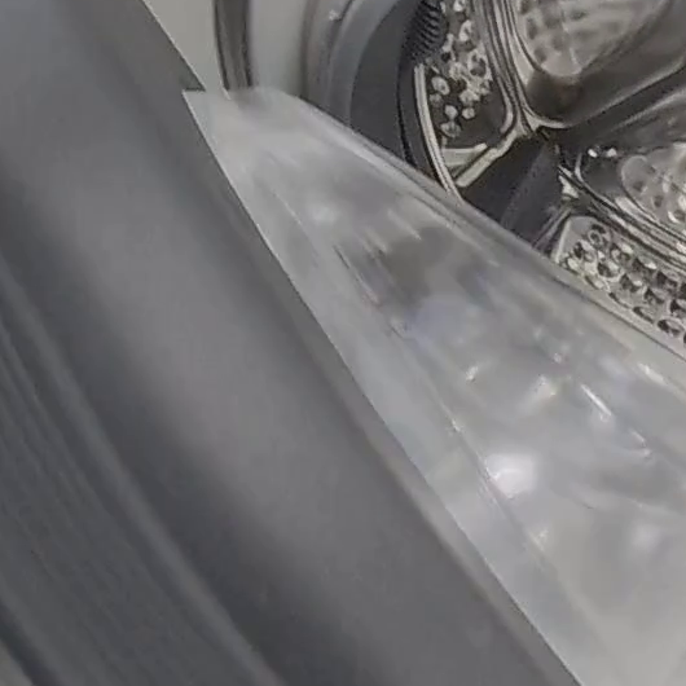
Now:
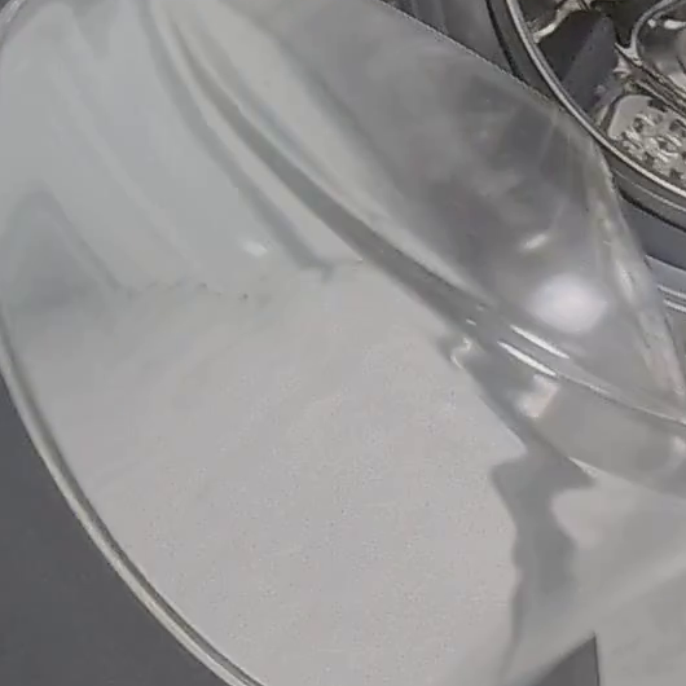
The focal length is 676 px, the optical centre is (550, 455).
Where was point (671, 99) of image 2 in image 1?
[614, 221]
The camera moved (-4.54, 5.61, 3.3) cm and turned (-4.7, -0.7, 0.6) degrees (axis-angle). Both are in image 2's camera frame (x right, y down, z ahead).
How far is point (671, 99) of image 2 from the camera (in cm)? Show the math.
Same point in image 1: (614, 221)
Lens distortion: too large to triangulate
Estimated depth ≈ 57.6 cm
